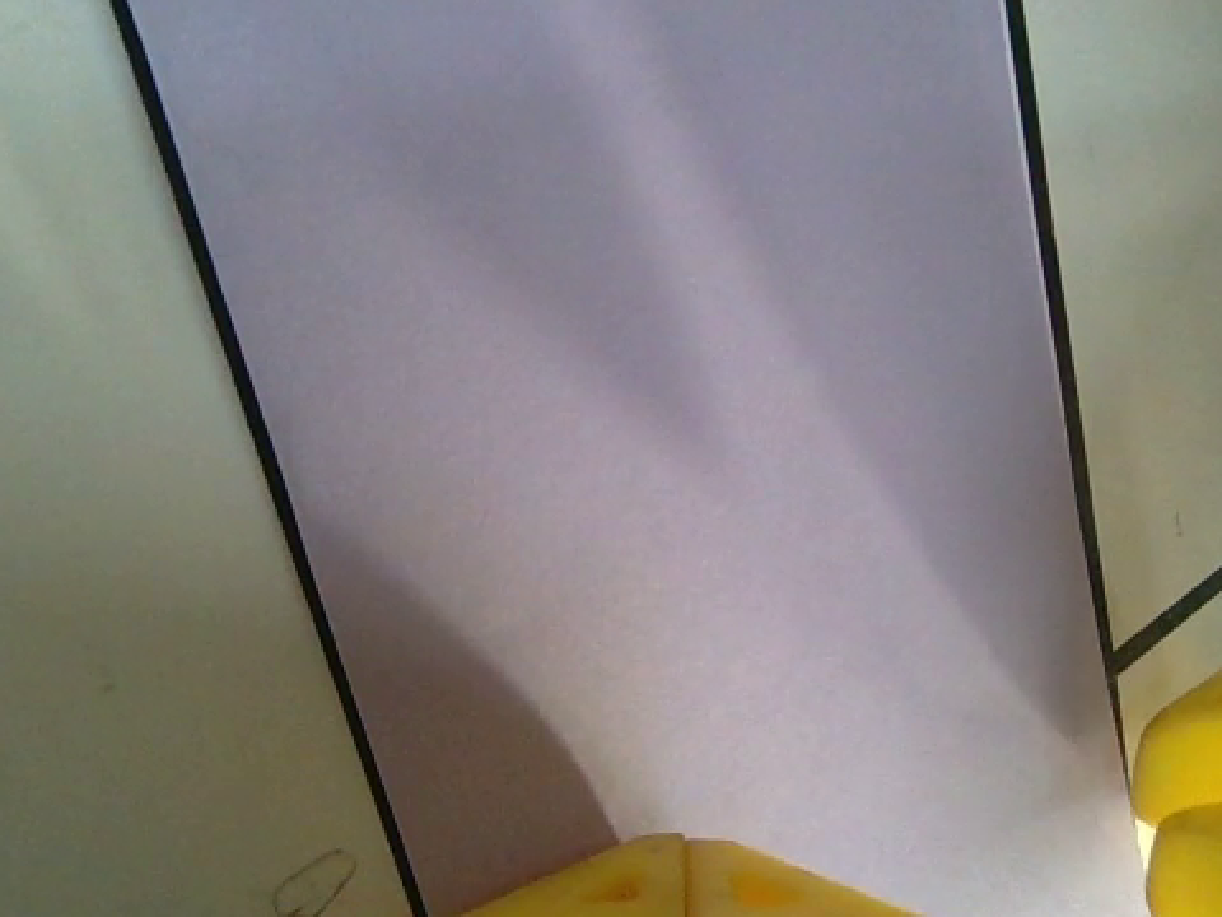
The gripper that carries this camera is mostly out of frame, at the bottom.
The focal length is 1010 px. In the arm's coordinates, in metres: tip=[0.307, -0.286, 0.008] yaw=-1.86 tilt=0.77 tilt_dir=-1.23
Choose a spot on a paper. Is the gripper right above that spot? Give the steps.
Paper: pixel (612, 291)
Where the gripper would land: (659, 885)
Offset right in the picture ≈ -0.006 m
Offset up in the picture ≈ 0.056 m
Picture right, in the arm's axes = (cos(yaw), sin(yaw)) = (cos(-1.86), sin(-1.86)) = (-0.285, -0.958)
Picture up, in the arm's axes = (-sin(yaw), cos(yaw)) = (0.958, -0.285)
Move = offset right · picture right + offset up · picture up = -0.006 · (-0.285, -0.958) + 0.056 · (0.958, -0.285) = (0.055, -0.010) m
Target = tip + move = (0.307, -0.286) + (0.055, -0.010) = (0.362, -0.296) m
Length of the move = √(0.055² + (-0.010)²) = 0.056 m
Lined up (within 0.02 m)? 0.056 ≥ 0.02, so no
